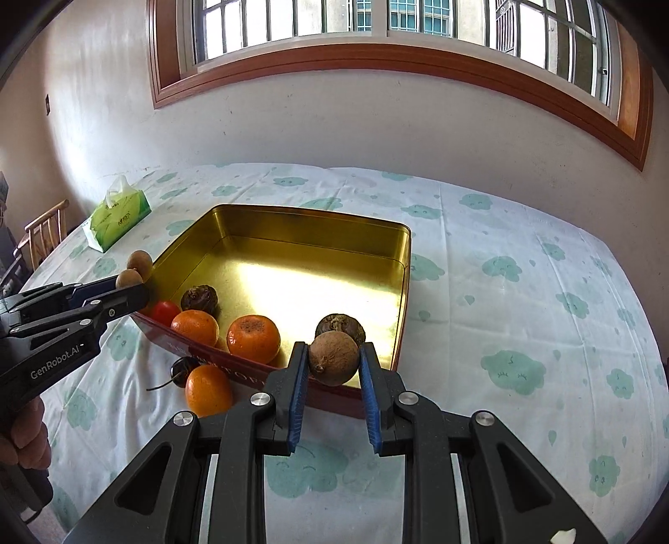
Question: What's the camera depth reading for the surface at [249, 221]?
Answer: 0.297 m.

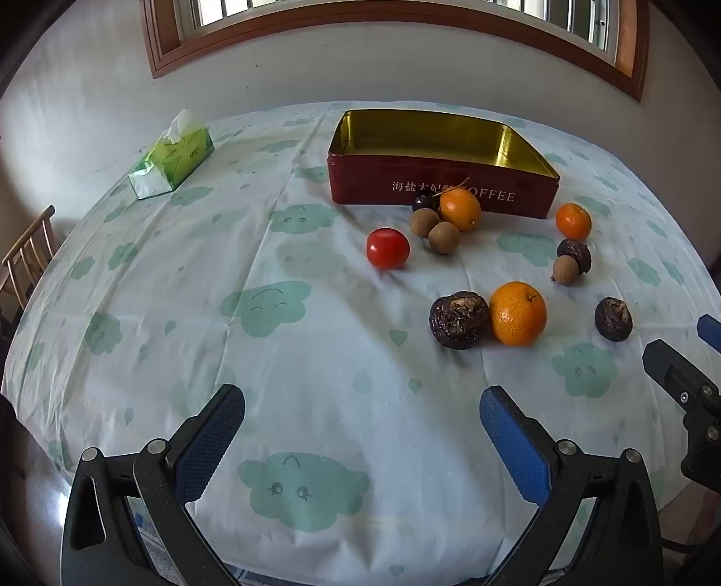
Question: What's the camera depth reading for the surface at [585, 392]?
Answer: 0.134 m.

